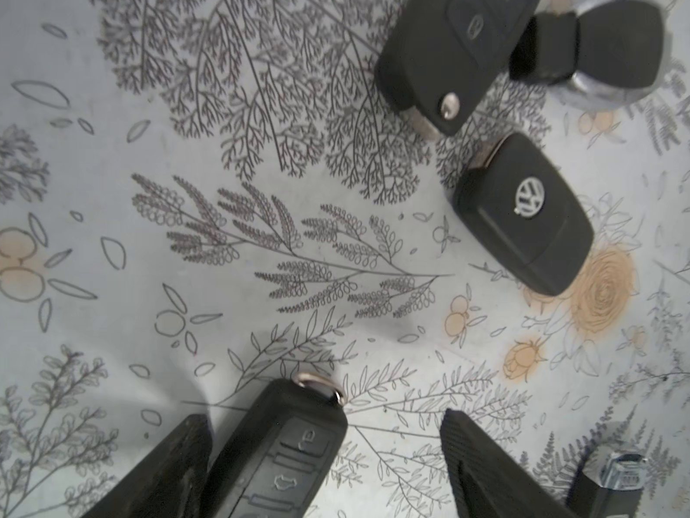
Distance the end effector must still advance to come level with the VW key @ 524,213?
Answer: approximately 3.4 centimeters
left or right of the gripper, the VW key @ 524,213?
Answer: right
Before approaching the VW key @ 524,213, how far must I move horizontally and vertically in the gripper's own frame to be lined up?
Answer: 6.9 centimeters to the right, 5.6 centimeters up
